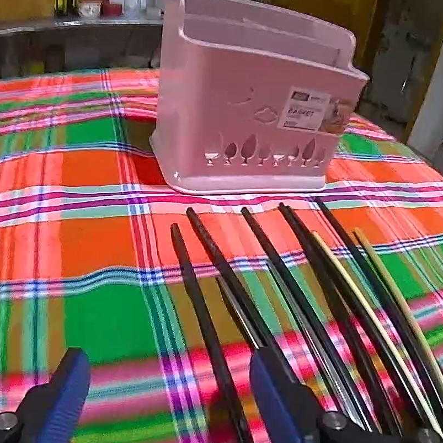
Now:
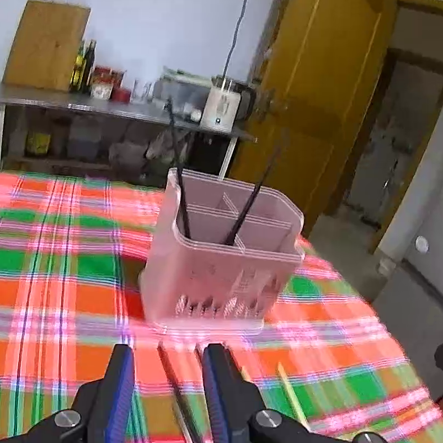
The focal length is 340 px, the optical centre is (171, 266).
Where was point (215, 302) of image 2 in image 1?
[260, 145]
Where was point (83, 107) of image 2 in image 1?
[72, 23]
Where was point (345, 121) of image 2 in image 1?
[357, 11]
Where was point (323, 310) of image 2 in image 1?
[389, 170]
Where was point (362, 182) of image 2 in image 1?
[381, 79]
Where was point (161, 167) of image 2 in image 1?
hidden
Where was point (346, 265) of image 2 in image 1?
hidden
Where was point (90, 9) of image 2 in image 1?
out of view
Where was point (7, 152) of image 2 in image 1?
hidden
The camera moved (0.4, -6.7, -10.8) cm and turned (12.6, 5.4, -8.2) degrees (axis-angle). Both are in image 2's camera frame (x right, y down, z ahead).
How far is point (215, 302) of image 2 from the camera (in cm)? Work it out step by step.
Same point in image 1: (260, 145)
Lens distortion: too large to triangulate
Depth ≈ 35.9 cm
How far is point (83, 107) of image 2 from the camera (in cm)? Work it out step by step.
Same point in image 1: (72, 23)
Lens distortion: too large to triangulate
Depth ≈ 117.2 cm
